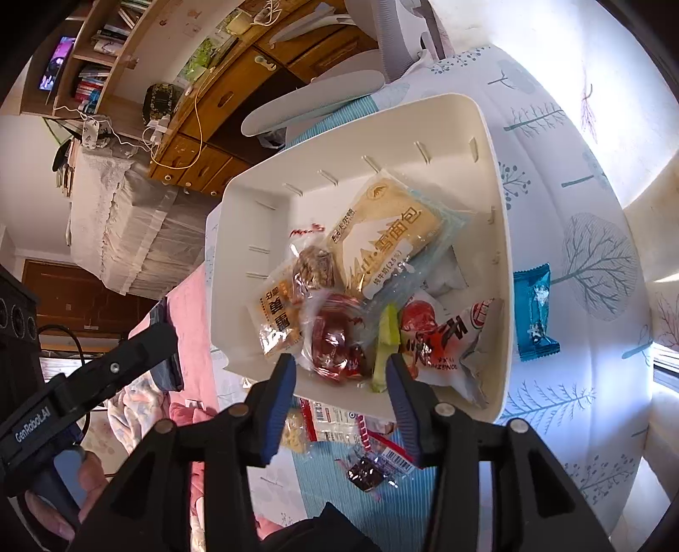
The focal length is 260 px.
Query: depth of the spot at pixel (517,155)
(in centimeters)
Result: 19.2 cm
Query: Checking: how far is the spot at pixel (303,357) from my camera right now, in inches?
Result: 10.6 in
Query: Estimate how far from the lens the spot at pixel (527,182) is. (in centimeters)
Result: 18.8 cm
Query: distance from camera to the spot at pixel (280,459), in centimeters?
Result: 34.3 cm
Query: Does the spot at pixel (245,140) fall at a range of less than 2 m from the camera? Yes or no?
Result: Yes
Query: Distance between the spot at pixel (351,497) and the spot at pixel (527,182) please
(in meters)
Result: 0.422 m
